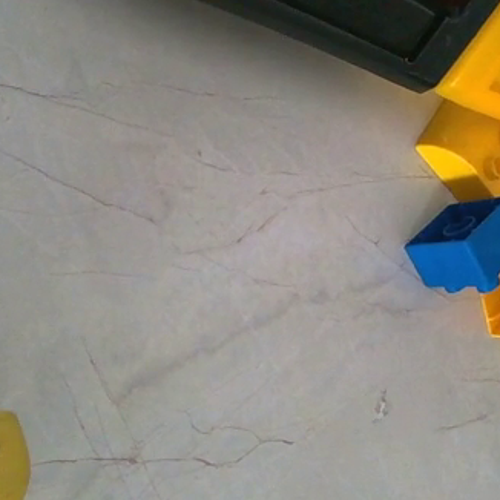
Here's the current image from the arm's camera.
[request] Suppose a half-photo thumbnail must exclude the blue brick seen at x=474, y=241. Which half, right or left, should it show?
[reply] left
[request] Taking the gripper as zero, is the blue brick seen at x=474, y=241's sideways error toward the camera's right or left?
[reply] right
[request] Hooking the stray orange brick seen at x=480, y=157 and towing it rightward across the picture would take it which way, away from the centre or toward the centre?
[reply] away from the centre
[request] Would swinging the camera right bring the stray orange brick seen at x=480, y=157 closer to the middle of the image?
[reply] yes
